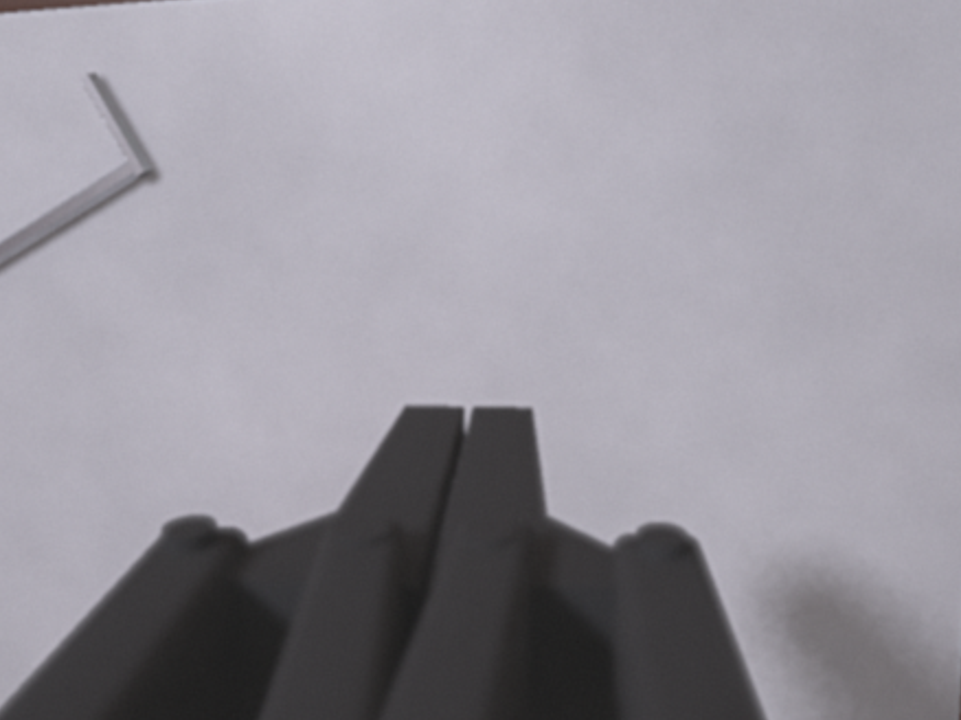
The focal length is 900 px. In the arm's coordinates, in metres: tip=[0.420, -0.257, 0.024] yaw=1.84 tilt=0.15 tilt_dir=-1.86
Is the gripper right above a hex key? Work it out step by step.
Hex key: at (66, 207)
Going straight down, the gripper lands at: (558, 333)
Error right in the image ≈ -0.126 m
Error up in the image ≈ 0.029 m
Image right, in the arm's axes = (cos(yaw), sin(yaw)) = (cos(1.84), sin(1.84)) = (-0.266, 0.964)
Image up, in the arm's axes = (-sin(yaw), cos(yaw)) = (-0.964, -0.266)
Move = error right * image right + error up * image up = -0.126 * (-0.266, 0.964) + 0.029 * (-0.964, -0.266) = (0.006, -0.129) m
New position = tip + move = (0.420, -0.257) + (0.006, -0.129) = (0.426, -0.386) m
Distance to move = sqrt(0.006^2 + (-0.129)^2) = 0.129 m
Lined up (within 0.02 m)? 0.129 >= 0.02, so no
